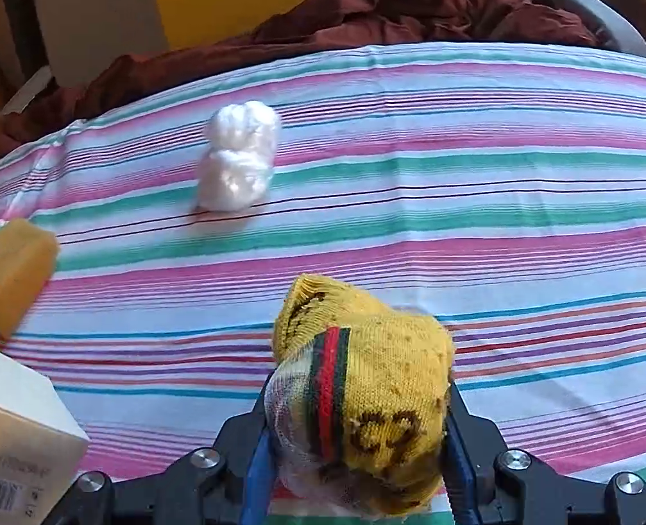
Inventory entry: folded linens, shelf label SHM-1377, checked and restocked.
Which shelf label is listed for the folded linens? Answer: The folded linens are listed under shelf label SHM-1377.
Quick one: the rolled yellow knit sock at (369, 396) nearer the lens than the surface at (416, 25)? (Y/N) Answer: Y
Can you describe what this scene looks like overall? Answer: A black gripper with two jaws is holding a bundled yellow knit item with a red and dark stripe over a cloth with colorful stripes. A shiny white, plastic-looking bundle lies farther back, and part of a white box and a yellowish-orange object show at the left edge. Rumpled reddish-brown fabric runs along the back.
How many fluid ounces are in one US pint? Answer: 16 fluid ounces
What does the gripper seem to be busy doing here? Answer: Picking up or moving a bundled knit item
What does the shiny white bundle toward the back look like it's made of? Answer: Crinkled plastic
